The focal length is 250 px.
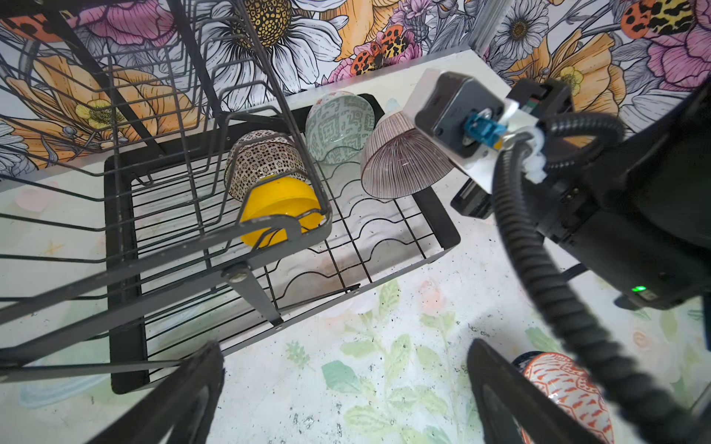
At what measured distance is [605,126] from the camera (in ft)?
0.382

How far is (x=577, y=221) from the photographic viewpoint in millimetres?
154

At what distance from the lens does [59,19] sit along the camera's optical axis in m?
0.213

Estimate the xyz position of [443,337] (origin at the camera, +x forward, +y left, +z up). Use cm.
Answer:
(34.6, -13.4, -16.1)

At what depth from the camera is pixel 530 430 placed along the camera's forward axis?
0.066 meters

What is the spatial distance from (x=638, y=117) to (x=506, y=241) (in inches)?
26.60

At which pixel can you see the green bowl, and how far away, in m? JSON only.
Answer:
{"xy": [341, 123], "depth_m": 0.438}

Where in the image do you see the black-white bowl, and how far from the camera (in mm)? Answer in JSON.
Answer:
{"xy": [265, 161], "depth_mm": 319}

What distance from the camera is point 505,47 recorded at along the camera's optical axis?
639 mm

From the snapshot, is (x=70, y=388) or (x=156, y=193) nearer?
(x=70, y=388)

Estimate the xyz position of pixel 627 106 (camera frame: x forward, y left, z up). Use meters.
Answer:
(0.484, -0.547, 0.195)

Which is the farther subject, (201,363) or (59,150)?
(59,150)

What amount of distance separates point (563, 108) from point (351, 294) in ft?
0.943

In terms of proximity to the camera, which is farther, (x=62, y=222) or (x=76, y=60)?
(x=62, y=222)

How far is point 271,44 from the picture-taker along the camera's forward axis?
0.437 metres

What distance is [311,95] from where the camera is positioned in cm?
54.3

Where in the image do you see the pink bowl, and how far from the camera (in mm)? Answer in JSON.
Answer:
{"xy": [400, 165], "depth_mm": 312}

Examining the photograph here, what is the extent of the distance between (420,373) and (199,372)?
32.1 cm

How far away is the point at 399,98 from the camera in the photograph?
1.772 ft

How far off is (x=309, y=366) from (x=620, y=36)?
2.463 ft
